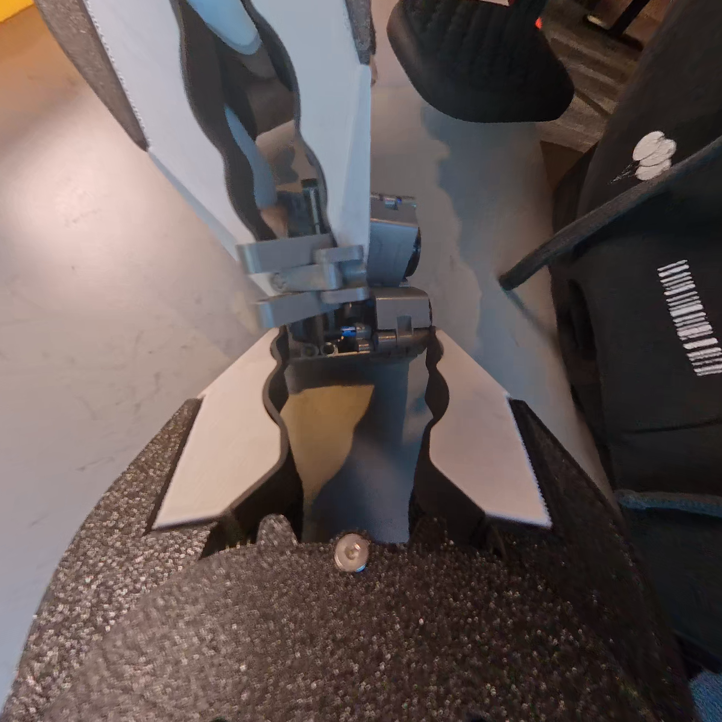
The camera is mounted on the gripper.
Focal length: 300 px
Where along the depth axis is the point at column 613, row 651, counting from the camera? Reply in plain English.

Looking through the camera, the point at column 613, row 651 is about 1.8 inches away.

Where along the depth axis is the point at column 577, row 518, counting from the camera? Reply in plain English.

Looking through the camera, the point at column 577, row 518 is about 2.4 inches away.

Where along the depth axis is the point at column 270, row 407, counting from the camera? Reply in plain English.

Looking through the camera, the point at column 270, row 407 is about 3.5 inches away.

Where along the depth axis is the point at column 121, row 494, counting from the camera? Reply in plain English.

Looking through the camera, the point at column 121, row 494 is about 2.6 inches away.

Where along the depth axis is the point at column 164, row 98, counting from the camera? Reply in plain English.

Looking through the camera, the point at column 164, row 98 is about 3.4 inches away.

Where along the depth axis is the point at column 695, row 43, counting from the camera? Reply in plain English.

Looking through the camera, the point at column 695, row 43 is about 5.6 inches away.

